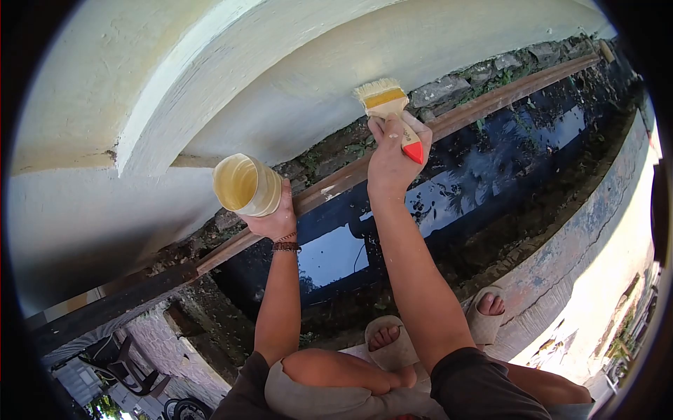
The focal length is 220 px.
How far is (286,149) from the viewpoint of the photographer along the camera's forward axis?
0.458 meters

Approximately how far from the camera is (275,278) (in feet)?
1.185

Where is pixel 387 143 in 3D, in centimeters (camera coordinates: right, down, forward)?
(5.8, -8.1, 23.8)

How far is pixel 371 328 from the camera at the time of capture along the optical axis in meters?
0.467

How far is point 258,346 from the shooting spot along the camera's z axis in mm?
284

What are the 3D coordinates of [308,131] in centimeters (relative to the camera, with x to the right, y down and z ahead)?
(-6.1, -16.8, 42.4)

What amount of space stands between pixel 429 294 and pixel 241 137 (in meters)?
0.358

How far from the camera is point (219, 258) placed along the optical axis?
47.8 centimetres

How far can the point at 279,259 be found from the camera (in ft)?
1.223

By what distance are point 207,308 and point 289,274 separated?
0.534 metres

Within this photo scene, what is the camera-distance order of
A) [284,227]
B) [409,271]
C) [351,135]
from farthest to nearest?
[351,135], [284,227], [409,271]

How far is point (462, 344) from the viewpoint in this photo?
207 millimetres

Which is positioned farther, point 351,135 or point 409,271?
point 351,135

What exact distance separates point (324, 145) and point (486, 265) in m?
0.545

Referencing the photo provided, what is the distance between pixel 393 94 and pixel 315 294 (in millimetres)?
819

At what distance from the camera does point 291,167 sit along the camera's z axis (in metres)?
0.557

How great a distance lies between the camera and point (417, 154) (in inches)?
9.06

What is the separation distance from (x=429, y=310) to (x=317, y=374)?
15.4 cm

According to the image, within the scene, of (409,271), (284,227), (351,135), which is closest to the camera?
(409,271)

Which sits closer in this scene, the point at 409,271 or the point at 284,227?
the point at 409,271

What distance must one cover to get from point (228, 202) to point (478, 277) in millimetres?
581

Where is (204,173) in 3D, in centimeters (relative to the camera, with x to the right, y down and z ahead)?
(-22.3, -6.5, 30.5)
